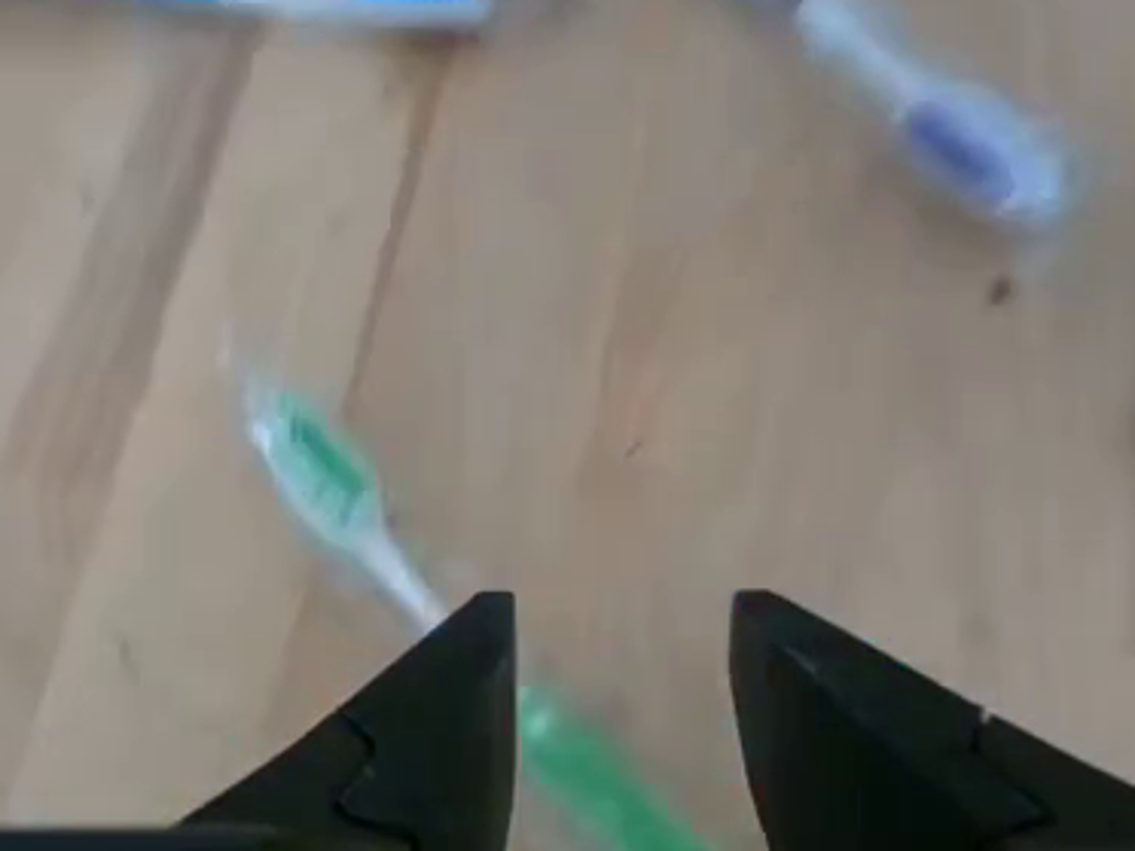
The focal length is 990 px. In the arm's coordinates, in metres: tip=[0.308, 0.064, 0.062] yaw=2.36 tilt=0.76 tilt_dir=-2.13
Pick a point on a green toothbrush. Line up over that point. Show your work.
Green toothbrush: at (599, 791)
Going straight down, the gripper lands at: (662, 701)
Offset right in the picture ≈ -0.010 m
Offset up in the picture ≈ -0.014 m
Picture right, in the arm's axes = (cos(yaw), sin(yaw)) = (cos(2.36), sin(2.36)) = (-0.710, 0.704)
Picture up, in the arm's axes = (-sin(yaw), cos(yaw)) = (-0.704, -0.710)
Move = offset right · picture right + offset up · picture up = -0.010 · (-0.710, 0.704) + (-0.014) · (-0.704, -0.710) = (0.017, 0.003) m
Target = tip + move = (0.308, 0.064) + (0.017, 0.003) = (0.325, 0.067) m
Distance to move = √(0.017² + 0.003²) = 0.017 m
Lined up to begin with (within 0.02 m)? 0.017 < 0.02, so yes
